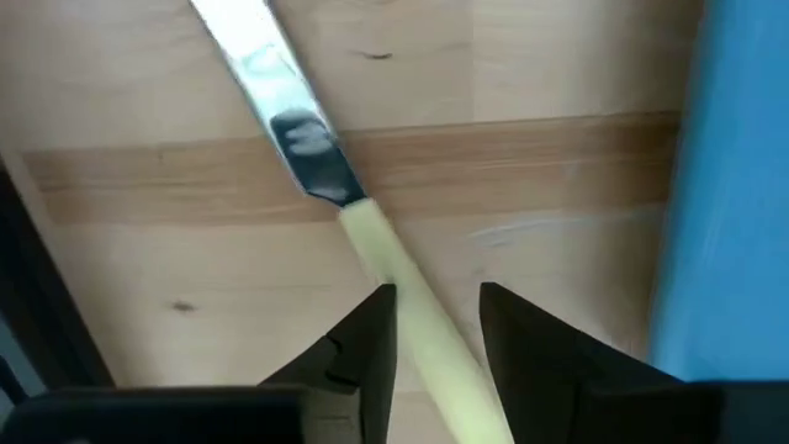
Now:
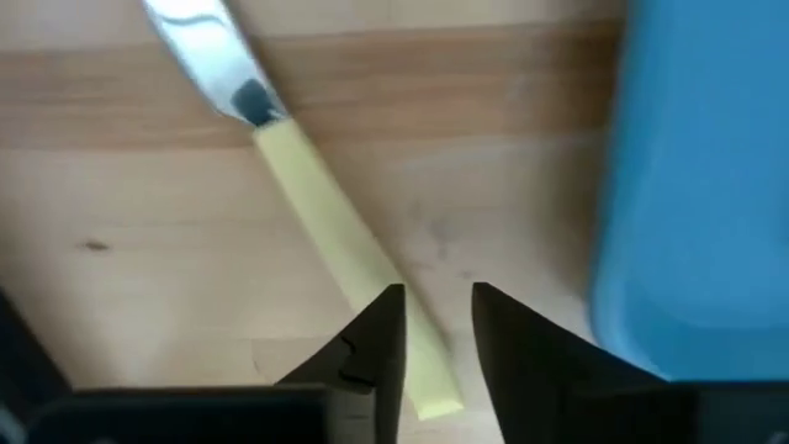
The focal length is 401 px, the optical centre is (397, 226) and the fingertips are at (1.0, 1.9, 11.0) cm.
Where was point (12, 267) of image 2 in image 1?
[103, 327]
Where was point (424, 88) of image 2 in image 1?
[489, 170]
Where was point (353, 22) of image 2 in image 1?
[430, 117]
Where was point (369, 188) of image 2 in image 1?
[435, 256]
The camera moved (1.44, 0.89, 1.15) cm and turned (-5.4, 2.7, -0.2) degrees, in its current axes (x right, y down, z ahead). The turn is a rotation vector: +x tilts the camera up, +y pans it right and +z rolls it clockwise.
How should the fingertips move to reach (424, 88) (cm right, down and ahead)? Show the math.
Same point in image 1: (489, 170)
Lens distortion: small
With the camera's turn undone = (489, 170) rotated by (5.4, -2.7, 0.2) degrees = (471, 132)
Parallax in x = 471 - 424 = 47 px
Pixels from centre = 471 - 397 = 74 px
Depth = (focal length × move right - pixels from centre × move ahead) / parallax = (401 × 1.44 - 74 × 1.15) / 47 = (577.44 - 85.1) / 47 = 492.34 / 47 = 10.5 cm
Right of the camera = (x - centre x) × depth / focal length = (424 - 397) × 10.5 / 401 = 0.7 cm
Down from the camera = (y - centre y) × depth / focal length = (88 - 226) × 10.5 / 401 = -3.6 cm
Offset = (right, down, depth) - fingertips = (0.7, -3.6, 10.5) - (1.0, 1.9, 11.0) = (-0.3, -5.5, -0.5) cm
If I closed now, would that point be between the fingertips? no
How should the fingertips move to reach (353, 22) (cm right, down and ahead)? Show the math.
Same point in image 1: (430, 117)
Lens distortion: small
With the camera's turn undone = (430, 117) rotated by (5.4, -2.7, 0.2) degrees = (412, 76)
Parallax in x = 412 - 353 = 59 px
Pixels from centre = 412 - 397 = 15 px
Depth = (focal length × move right - pixels from centre × move ahead) / parallax = (401 × 1.44 - 15 × 1.15) / 59 = (577.44 - 17.25) / 59 = 560.19 / 59 = 9.5 cm
Right of the camera = (x - centre x) × depth / focal length = (353 - 397) × 9.5 / 401 = -1.0 cm
Down from the camera = (y - centre y) × depth / focal length = (22 - 226) × 9.5 / 401 = -4.8 cm
Offset = (right, down, depth) - fingertips = (-1.0, -4.8, 9.5) - (1.0, 1.9, 11.0) = (-2.0, -6.7, -1.5) cm
If I closed now, would that point be between the fingertips? no
